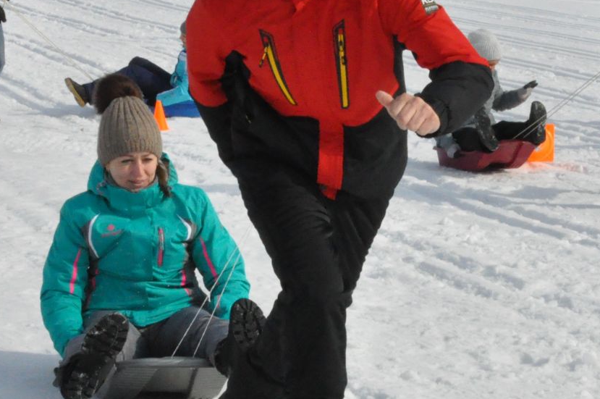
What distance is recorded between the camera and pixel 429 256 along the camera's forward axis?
565cm

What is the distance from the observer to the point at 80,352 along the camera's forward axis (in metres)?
3.47

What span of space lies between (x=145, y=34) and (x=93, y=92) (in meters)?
4.45

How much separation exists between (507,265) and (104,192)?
223 centimetres

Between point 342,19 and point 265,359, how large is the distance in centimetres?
89

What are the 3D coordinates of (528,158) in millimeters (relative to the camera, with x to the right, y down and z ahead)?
(1442, -260, 7599)

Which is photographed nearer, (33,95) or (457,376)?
(457,376)

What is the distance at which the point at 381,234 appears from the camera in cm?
605

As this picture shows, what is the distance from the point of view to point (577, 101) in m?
10.0

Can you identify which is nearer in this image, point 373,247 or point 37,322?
point 37,322

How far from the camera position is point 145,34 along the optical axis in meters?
13.6

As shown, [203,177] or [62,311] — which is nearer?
[62,311]

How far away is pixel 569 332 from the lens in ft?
14.9

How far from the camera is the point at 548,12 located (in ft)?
52.5

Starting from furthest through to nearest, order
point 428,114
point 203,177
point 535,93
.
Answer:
1. point 535,93
2. point 203,177
3. point 428,114

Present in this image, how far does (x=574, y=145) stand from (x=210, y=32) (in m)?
5.89

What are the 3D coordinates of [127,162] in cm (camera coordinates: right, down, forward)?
(-54, -11, 386)

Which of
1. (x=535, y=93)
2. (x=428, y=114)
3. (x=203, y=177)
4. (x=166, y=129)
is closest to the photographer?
(x=428, y=114)

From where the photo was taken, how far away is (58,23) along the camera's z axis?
14.4 meters

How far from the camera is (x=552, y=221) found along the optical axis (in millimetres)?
6306

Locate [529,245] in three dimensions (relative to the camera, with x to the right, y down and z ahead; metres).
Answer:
(1.11, 0.22, 5.83)

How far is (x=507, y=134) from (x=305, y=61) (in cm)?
489

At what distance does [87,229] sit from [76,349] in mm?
442
